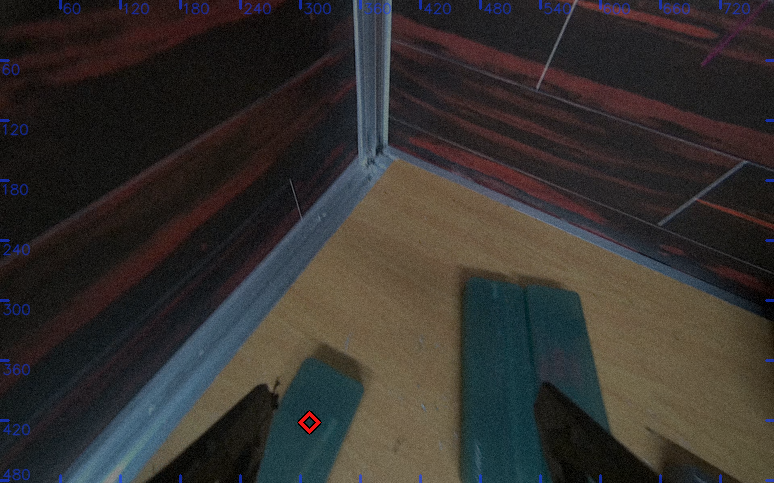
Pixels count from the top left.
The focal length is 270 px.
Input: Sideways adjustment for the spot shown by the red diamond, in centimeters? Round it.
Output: 8 cm to the left
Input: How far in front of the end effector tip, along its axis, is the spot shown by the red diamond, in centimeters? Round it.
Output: Approx. 9 cm
